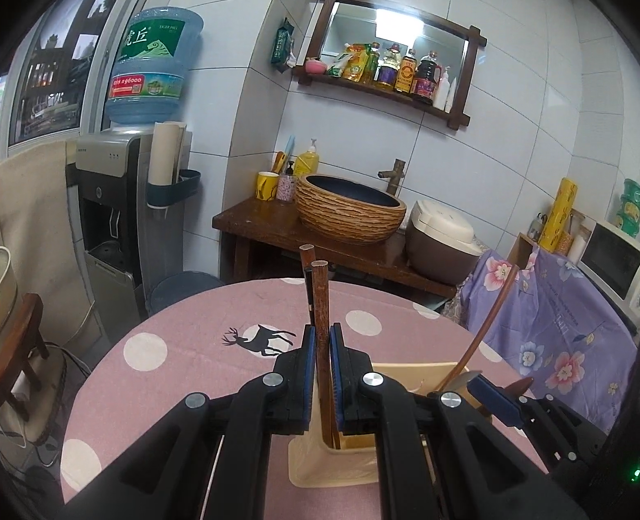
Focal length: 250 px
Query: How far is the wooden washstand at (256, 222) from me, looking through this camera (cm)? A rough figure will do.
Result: The estimated depth of the wooden washstand at (256, 222) from the camera is 77cm.
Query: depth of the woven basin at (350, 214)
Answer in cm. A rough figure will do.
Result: The distance between the lens and the woven basin at (350, 214) is 70cm.
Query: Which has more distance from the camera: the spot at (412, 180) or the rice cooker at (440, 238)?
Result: Between the rice cooker at (440, 238) and the spot at (412, 180), the greater distance from the camera belongs to the spot at (412, 180).
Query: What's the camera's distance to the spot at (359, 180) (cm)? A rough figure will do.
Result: From where the picture was taken, the spot at (359, 180) is about 107cm away.
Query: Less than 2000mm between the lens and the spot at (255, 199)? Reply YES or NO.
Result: YES
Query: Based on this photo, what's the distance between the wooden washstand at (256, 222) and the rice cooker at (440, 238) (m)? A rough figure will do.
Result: Taking depth into account, the wooden washstand at (256, 222) and the rice cooker at (440, 238) are 0.55m apart.
